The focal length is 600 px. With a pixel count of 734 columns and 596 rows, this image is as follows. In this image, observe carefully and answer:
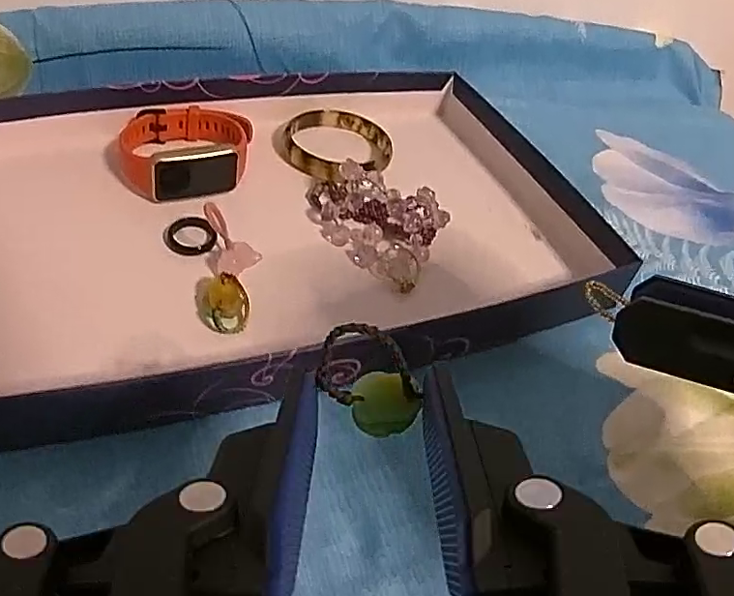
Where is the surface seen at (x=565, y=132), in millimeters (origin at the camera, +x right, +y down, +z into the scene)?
(143, -116, 398)

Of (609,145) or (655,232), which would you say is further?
(609,145)

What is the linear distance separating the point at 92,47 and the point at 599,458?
1.179ft

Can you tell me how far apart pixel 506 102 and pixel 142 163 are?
26.3 cm

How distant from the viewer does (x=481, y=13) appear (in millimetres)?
438

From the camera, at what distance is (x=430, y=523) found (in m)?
0.189

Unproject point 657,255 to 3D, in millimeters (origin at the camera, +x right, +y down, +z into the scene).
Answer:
(170, -21, 321)

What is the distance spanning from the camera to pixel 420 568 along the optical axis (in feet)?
0.582

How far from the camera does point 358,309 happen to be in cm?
24.9

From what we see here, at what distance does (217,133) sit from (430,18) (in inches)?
8.28

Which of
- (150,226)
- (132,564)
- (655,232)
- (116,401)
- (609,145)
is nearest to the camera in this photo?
(132,564)

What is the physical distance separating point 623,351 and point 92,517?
0.165 metres

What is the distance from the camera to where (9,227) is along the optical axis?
0.769 ft

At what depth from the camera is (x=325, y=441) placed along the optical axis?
0.670 ft

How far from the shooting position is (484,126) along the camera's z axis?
34.9 centimetres

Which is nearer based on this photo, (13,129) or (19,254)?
(19,254)

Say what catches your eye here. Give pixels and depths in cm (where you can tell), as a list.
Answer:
- black ring (190, 237)
- amber bangle (337, 140)
- green jade pendant (386, 408): 12.9 cm
- dark blue tray (130, 411): 17.9 cm
- yellow pendant (223, 305): 22.4 cm
- orange smartwatch (183, 164): 25.8 cm

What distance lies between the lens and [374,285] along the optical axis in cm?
26.0
